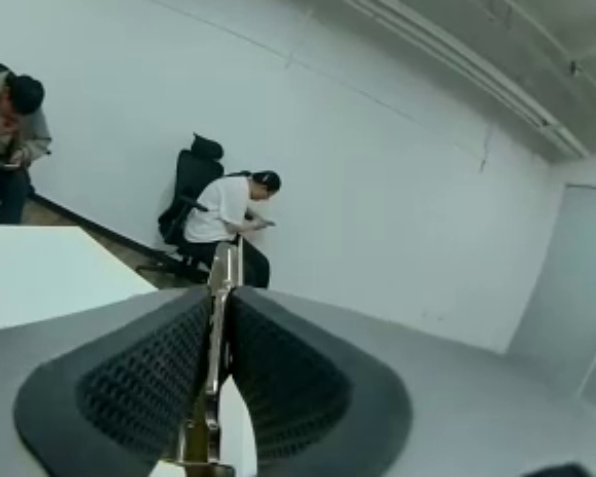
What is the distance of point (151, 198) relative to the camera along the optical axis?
7.580ft

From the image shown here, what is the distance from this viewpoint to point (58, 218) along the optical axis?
2.080 meters

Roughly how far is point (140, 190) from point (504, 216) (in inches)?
152.02

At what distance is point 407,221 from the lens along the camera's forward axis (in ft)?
10.124

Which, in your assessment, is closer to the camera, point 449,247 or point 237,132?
point 237,132

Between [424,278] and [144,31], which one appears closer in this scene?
[144,31]

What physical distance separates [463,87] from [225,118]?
2541 mm

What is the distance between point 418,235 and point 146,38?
3.102 meters

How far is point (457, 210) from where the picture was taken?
3255 millimetres

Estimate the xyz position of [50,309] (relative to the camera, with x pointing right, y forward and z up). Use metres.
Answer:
(-0.354, 0.388, -0.132)

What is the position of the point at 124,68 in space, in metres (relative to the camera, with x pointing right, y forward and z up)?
(-1.358, 1.925, 1.285)

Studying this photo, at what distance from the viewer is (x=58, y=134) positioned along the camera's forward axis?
1.912m

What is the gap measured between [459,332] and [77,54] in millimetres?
4870

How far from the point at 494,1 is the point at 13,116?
12.750ft

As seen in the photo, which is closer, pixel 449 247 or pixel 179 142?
pixel 179 142

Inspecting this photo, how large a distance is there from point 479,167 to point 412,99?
3.706 feet

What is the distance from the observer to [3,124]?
3.234 feet

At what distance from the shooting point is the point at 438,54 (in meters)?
2.440

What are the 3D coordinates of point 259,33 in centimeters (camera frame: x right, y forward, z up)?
(-25.8, 218.7, 167.5)

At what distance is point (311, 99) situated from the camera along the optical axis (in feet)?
8.146

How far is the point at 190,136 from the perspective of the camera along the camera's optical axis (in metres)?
2.258
